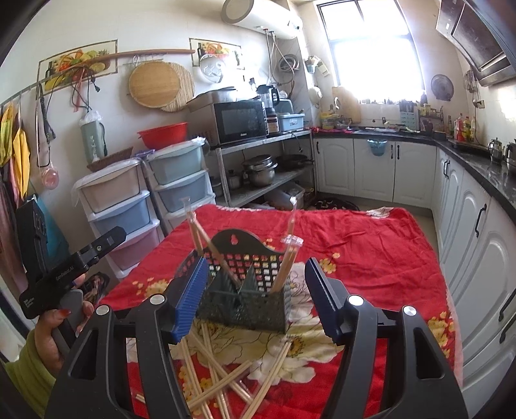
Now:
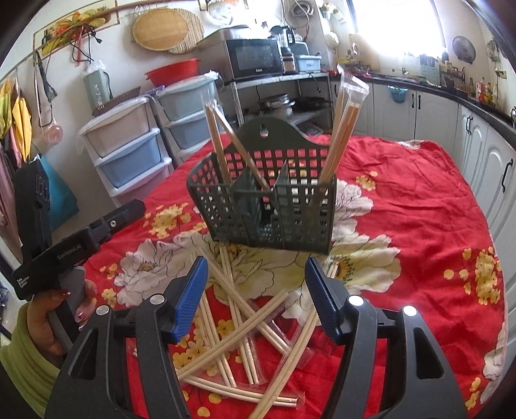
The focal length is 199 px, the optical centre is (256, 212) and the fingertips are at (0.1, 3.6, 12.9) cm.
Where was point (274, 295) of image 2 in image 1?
[241, 363]
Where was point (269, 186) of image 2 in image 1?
[239, 280]
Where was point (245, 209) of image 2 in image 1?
[219, 302]
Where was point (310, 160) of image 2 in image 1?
[271, 263]
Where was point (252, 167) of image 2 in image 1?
[225, 267]
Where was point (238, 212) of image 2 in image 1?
[214, 303]
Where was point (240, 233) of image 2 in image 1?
[217, 315]
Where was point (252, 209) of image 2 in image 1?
[226, 298]
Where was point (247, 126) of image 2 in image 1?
[221, 233]
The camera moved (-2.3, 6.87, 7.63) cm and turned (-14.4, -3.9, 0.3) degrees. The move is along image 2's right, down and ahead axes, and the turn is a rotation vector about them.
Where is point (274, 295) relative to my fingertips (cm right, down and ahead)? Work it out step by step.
In image 1: (241, 363)
Lens distortion: too large to triangulate
Estimated depth ~ 20.9 cm
Right of the camera ~ 2.0 cm
Down from the camera ~ 9.4 cm
Offset = (right, down, depth) - fingertips = (2.0, 9.4, 20.9) - (0.1, 3.6, 12.9) = (1.9, 5.8, 8.0) cm
If I closed now, would that point be between the fingertips? no
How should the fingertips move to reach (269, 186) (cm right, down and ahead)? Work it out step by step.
In image 1: (239, 280)
Lens distortion: too large to triangulate
Estimated depth ~ 27.6 cm
Right of the camera = (x - centre x) * depth / focal length = (269 - 256) * 27.6 / 199 = 1.8 cm
Down from the camera = (y - centre y) * depth / focal length = (186 - 212) * 27.6 / 199 = -3.6 cm
Offset = (right, down, depth) - fingertips = (1.8, -3.6, 27.6) - (0.1, 3.6, 12.9) = (1.7, -7.2, 14.7) cm
If I closed now, would that point be between the fingertips? no
